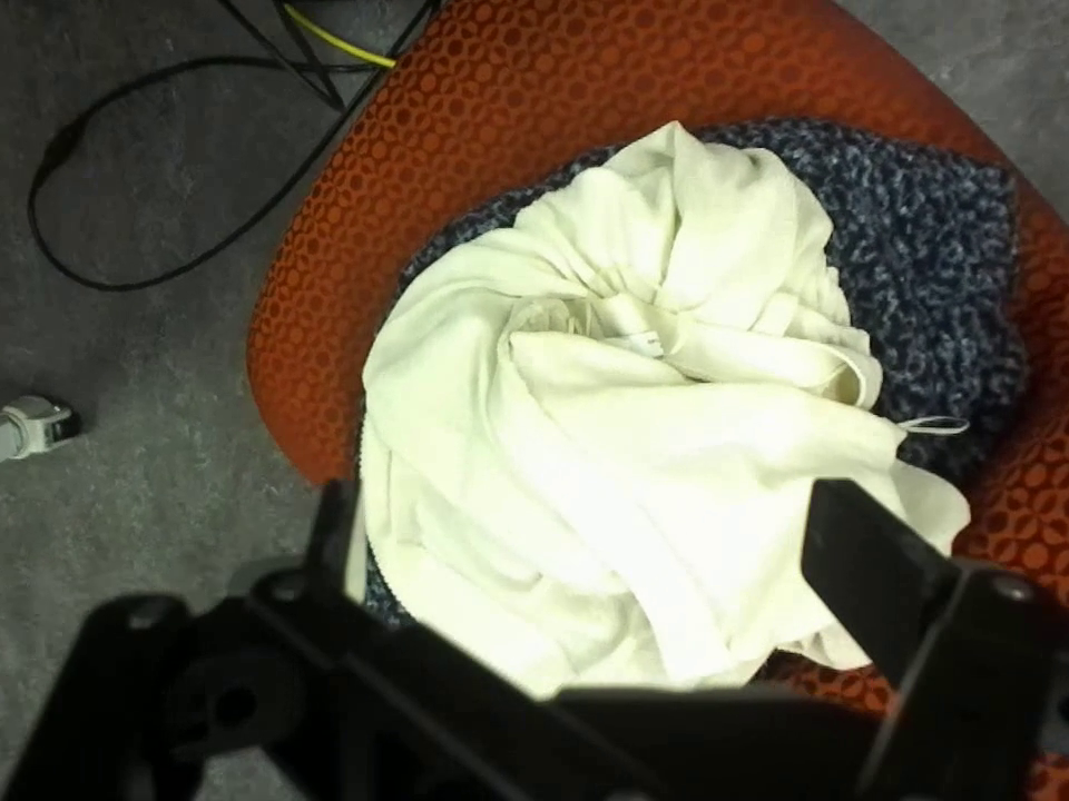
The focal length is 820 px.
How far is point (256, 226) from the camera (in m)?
1.131
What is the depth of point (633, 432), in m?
0.408
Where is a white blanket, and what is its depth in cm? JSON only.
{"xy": [624, 374], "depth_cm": 41.9}
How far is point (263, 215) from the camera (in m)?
1.125
